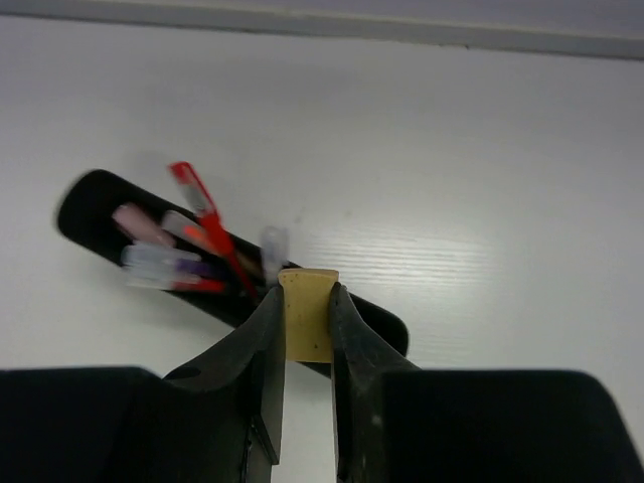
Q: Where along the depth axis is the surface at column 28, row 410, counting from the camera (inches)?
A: 1.3 in.
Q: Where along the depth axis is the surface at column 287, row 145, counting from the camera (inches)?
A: 14.5 in.
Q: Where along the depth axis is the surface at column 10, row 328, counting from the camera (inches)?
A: 13.1 in.
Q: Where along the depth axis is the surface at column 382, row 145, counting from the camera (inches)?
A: 14.5 in.
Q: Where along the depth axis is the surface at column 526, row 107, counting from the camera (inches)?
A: 14.9 in.
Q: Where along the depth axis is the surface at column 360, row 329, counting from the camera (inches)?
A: 4.0 in.
